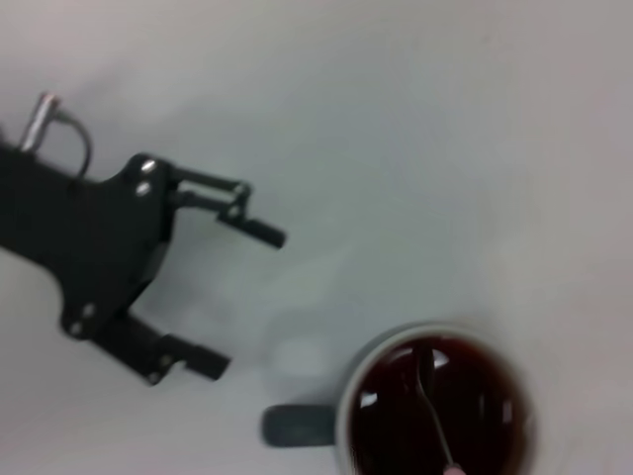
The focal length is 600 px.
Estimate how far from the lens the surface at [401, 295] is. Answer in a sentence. Measured from the camera, the surface at [401, 295] is 13.0 inches away.
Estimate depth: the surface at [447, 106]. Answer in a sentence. The surface at [447, 106] appears at a camera distance of 14.0 inches.
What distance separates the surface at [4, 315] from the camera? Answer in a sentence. Looking through the camera, the surface at [4, 315] is about 13.6 inches away.
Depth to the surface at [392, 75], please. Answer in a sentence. From where the picture was taken, the surface at [392, 75] is about 14.3 inches away.
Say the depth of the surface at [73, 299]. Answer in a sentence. The distance between the camera and the surface at [73, 299] comes out to 10.7 inches.
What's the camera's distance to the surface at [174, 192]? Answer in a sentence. The picture puts the surface at [174, 192] at a depth of 10.7 inches.
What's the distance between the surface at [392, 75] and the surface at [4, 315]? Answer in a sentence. The 3D distance between the surface at [392, 75] and the surface at [4, 315] comes to 10.5 inches.
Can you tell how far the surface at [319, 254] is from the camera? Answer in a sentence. The estimated depth of the surface at [319, 254] from the camera is 13.4 inches.
